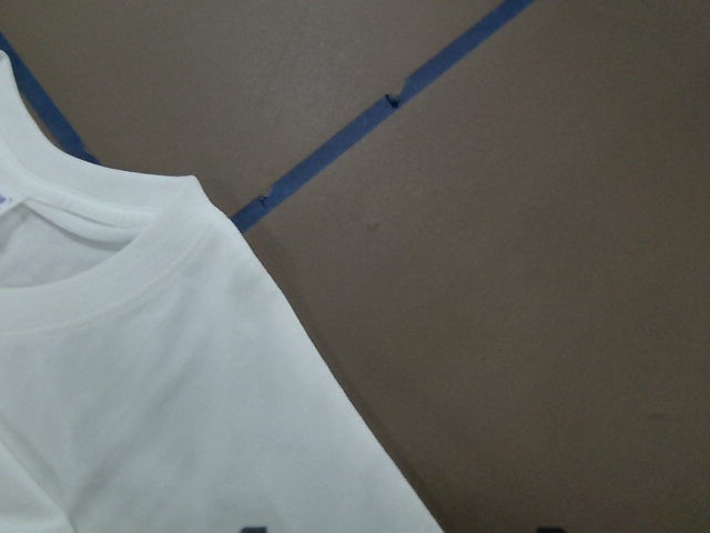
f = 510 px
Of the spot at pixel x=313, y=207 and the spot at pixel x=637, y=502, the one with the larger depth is the spot at pixel x=313, y=207.
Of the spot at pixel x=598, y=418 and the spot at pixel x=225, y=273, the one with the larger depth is the spot at pixel x=225, y=273.
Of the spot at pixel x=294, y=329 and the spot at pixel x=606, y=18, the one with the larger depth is the spot at pixel x=606, y=18.
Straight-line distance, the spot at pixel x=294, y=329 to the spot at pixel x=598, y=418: 4.5 inches.
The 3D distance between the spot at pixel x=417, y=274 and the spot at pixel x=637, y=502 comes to 4.3 inches.
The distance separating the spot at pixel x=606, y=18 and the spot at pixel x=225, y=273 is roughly 8.2 inches.
